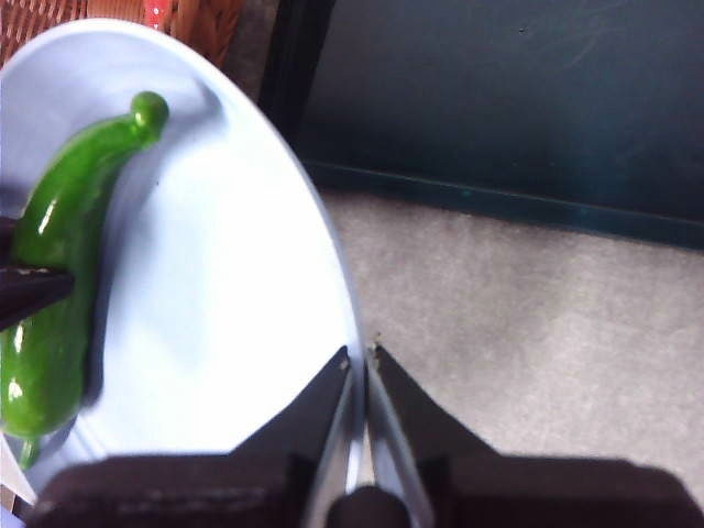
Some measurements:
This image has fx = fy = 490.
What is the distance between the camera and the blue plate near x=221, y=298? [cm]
17.0cm
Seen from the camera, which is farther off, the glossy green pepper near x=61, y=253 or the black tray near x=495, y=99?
the black tray
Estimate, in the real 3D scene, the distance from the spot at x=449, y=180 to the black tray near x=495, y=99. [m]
0.041m
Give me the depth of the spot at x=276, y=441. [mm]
83mm
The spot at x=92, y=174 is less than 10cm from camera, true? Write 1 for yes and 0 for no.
0
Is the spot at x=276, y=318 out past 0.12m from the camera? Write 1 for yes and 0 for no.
1
